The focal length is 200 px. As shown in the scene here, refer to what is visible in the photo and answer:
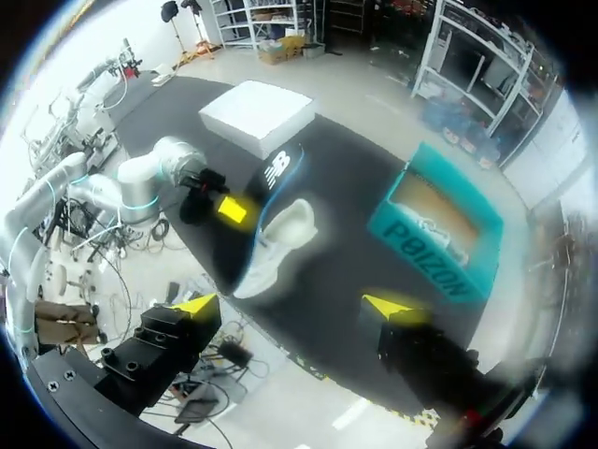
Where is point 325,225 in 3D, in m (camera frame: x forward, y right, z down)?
(0.549, 0.091, -0.002)

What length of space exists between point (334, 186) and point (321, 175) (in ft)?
0.187

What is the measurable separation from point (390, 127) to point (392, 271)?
1.876m

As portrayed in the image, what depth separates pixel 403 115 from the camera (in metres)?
1.801

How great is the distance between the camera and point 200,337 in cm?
7.8

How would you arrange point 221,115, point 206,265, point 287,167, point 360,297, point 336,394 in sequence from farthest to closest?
point 336,394, point 221,115, point 206,265, point 360,297, point 287,167

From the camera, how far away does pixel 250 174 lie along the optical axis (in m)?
0.626

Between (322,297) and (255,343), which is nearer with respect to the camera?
(322,297)

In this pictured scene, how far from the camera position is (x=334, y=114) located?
1833 millimetres

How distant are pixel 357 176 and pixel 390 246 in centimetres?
24.5

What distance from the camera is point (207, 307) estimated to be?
3.59 inches

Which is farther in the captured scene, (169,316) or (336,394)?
(336,394)

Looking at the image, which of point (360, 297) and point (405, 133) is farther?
point (405, 133)

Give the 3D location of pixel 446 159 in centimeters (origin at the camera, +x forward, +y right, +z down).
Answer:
(43.3, 45.9, -20.1)

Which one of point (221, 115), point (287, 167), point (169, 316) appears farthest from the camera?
point (221, 115)

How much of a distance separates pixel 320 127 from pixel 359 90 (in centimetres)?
205.2

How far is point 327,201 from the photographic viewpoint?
0.575m

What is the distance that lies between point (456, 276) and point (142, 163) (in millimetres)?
800

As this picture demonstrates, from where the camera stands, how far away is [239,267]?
0.889ft

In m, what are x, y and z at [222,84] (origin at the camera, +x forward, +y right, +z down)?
(0.893, -0.415, -0.840)

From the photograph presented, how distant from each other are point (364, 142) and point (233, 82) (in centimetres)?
270.7

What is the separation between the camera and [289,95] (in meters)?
0.635

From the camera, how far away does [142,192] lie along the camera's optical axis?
0.346 meters
